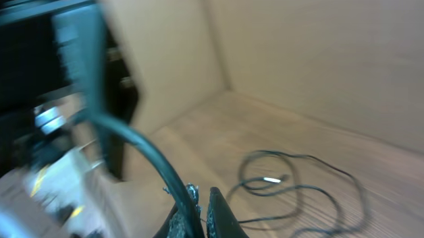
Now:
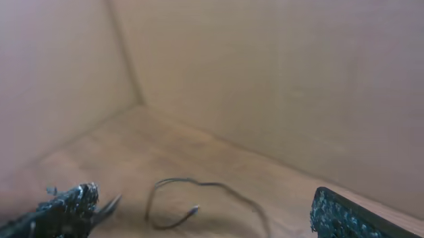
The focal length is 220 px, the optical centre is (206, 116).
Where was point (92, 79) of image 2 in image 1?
[189, 67]
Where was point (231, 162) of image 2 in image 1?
[321, 139]
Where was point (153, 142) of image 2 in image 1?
[242, 121]
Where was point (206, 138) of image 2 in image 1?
[294, 117]
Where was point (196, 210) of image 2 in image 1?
[286, 176]
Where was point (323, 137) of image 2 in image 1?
out of view
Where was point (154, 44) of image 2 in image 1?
[245, 31]
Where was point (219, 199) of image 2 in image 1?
[309, 170]
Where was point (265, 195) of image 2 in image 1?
[360, 169]
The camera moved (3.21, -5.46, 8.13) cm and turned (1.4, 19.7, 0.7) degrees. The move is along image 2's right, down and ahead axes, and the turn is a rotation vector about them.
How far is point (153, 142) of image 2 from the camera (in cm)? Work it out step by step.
Match in image 1: (242, 121)
Lens distortion: small
Without the rotation = (242, 121) rotated by (-1.4, -19.7, -0.7) degrees = (166, 126)
Disparity in y = 126 − 142 = -16 px
Pixels from centre = 126 − 116 = 10 px
Depth = (focal length × move down − pixels from centre × move ahead) / disparity = (220 × (-5.46) − 10 × 8.13) / (-16) = (-1201.2 − 81.3) / (-16) = -1282.5 / (-16) = 80.2 cm
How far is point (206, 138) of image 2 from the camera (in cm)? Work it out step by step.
Match in image 1: (294, 117)
Lens distortion: small
Without the rotation = (294, 117) rotated by (-1.4, -19.7, -0.7) degrees = (214, 122)
Disparity in y = 122 − 138 = -16 px
Pixels from centre = 122 − 116 = 6 px
Depth = (focal length × move down − pixels from centre × move ahead) / disparity = (220 × (-5.46) − 6 × 8.13) / (-16) = (-1201.2 − 48.78) / (-16) = -1249.98 / (-16) = 78.1 cm
